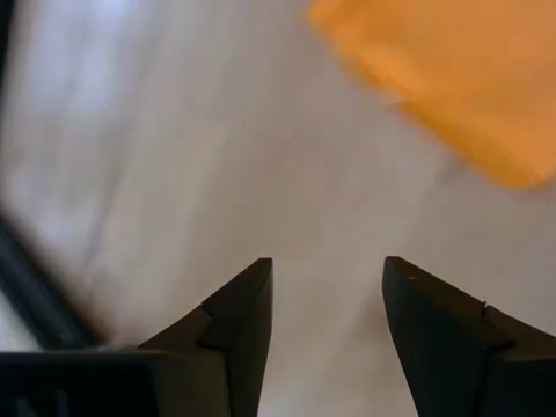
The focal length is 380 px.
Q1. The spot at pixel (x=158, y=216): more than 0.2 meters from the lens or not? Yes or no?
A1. yes

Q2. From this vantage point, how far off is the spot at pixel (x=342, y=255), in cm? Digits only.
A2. 21.6

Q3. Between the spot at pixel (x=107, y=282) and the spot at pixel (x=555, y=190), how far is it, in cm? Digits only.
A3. 34.1

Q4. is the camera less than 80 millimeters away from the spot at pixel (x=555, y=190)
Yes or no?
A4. no

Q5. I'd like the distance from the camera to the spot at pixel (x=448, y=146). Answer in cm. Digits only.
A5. 18.1

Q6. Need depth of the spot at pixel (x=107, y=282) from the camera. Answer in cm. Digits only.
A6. 34.4

